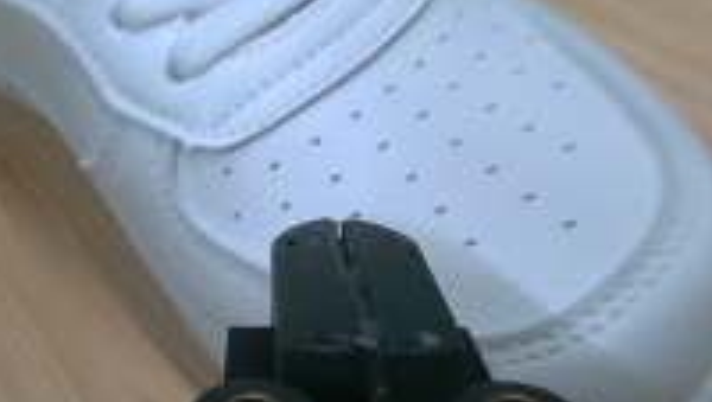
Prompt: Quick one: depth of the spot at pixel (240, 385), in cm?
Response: 7.2 centimeters.

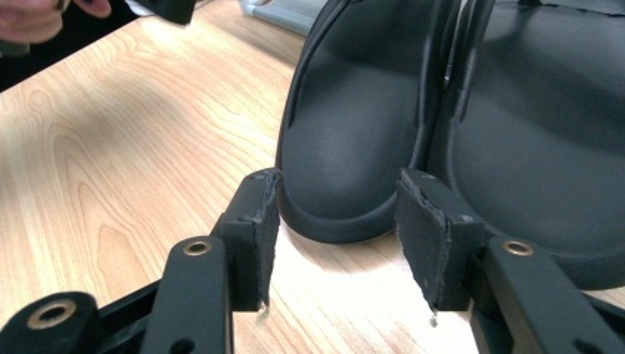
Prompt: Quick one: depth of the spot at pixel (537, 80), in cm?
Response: 17.5 centimeters.

